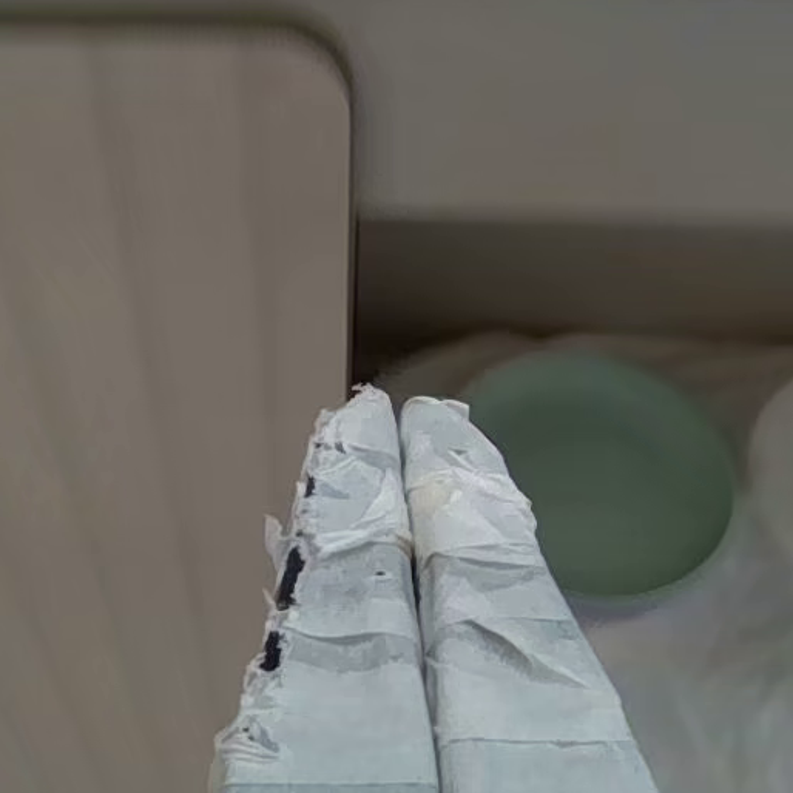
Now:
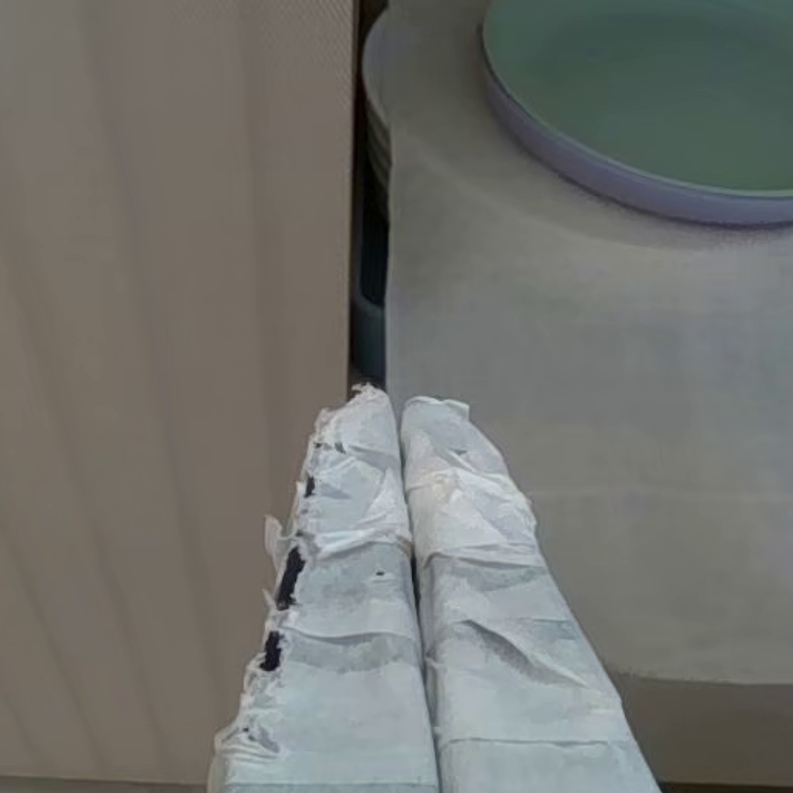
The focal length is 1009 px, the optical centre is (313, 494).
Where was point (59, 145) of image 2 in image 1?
[161, 636]
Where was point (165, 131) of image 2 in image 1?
[226, 632]
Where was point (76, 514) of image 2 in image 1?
[151, 781]
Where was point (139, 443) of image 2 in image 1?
[198, 751]
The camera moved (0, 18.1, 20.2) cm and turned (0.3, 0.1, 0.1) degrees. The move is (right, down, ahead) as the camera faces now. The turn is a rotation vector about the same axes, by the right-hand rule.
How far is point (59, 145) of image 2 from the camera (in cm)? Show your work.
Same point in image 1: (161, 636)
Lens distortion: small
Corrected for the turn = (161, 636) rotated by (-0.3, -0.1, -0.1) degrees = (159, 642)
Parallax in y = 642 - 145 = 497 px
Pixels from centre = 642 - 494 = 148 px
Depth = (focal length * move down - pixels from centre * move ahead) / parallax = (1009 * 18.1 - 148 * 20.2) / 497 = (18262.9 - 2989.6) / 497 = 15273.3 / 497 = 30.7 cm
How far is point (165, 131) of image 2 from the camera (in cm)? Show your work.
Same point in image 1: (226, 632)
Lens distortion: small
Corrected for the turn = (226, 632) rotated by (-0.3, -0.1, -0.1) degrees = (224, 638)
Parallax in y = 638 - 131 = 507 px
Pixels from centre = 638 - 494 = 144 px
Depth = (focal length * move down - pixels from centre * move ahead) / parallax = (1009 * 18.1 - 144 * 20.2) / 507 = (18262.9 - 2908.8) / 507 = 15354.1 / 507 = 30.3 cm
